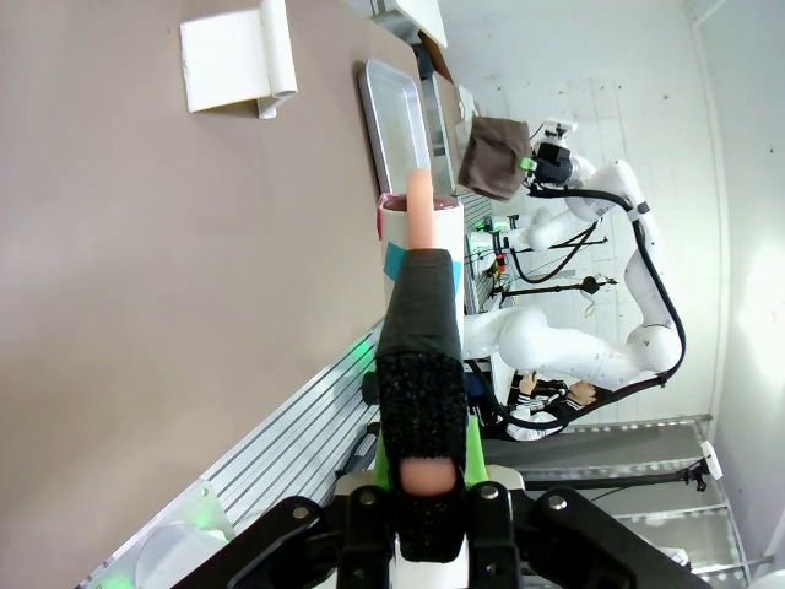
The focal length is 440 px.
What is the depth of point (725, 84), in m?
2.459
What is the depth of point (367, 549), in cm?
8.5
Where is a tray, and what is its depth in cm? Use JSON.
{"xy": [400, 117], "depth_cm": 91.9}
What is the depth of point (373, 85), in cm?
78.8
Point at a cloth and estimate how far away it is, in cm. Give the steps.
Pixel: (496, 156)
Endpoints: (465, 149), (520, 163)
Size in the image = sqrt((520 - 465)^2 + (163 - 149)^2) = 57 px
Real size: about 11.0 cm
Distance from the camera = focal length * real size / size in the image = 440 * 11.0 / 57 = 84.9 cm
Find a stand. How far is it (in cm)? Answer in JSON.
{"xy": [232, 63], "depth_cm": 37.0}
